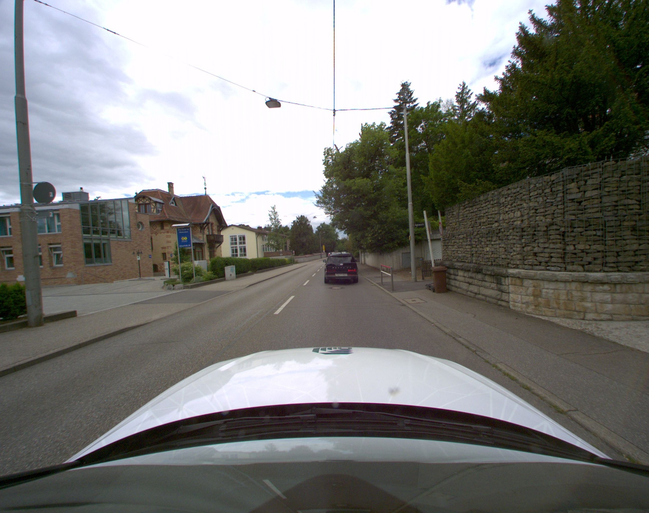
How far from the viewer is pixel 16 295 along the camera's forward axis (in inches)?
261

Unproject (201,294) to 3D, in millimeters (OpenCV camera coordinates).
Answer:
(-6374, 1920, 12101)

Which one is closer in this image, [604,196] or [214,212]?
[604,196]

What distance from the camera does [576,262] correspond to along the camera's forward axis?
4.70 m

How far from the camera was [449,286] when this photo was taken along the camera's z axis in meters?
8.65

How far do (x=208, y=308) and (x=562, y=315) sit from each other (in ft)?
31.4

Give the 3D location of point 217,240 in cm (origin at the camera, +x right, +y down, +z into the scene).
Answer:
(-1588, -205, 3473)

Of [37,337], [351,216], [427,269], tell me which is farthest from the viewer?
[351,216]

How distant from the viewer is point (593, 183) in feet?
15.0

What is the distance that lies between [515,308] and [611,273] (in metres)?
1.72

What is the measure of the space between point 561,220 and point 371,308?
4631mm

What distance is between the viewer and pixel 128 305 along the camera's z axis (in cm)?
967

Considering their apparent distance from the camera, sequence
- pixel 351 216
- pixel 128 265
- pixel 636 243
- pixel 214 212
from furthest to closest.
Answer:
pixel 214 212, pixel 128 265, pixel 351 216, pixel 636 243

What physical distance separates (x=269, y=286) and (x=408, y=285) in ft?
25.3

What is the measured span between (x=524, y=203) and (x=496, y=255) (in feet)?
4.60

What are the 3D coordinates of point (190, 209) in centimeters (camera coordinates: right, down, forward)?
(-1912, -628, 3359)

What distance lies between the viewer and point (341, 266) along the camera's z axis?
1223 centimetres

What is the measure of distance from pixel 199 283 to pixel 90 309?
19.3 ft

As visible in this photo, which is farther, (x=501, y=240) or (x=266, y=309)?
(x=266, y=309)

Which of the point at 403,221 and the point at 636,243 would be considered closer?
the point at 636,243

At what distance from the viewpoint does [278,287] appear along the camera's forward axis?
12916 millimetres

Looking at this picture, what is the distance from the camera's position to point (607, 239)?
4429mm

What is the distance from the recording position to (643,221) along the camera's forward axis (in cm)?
425
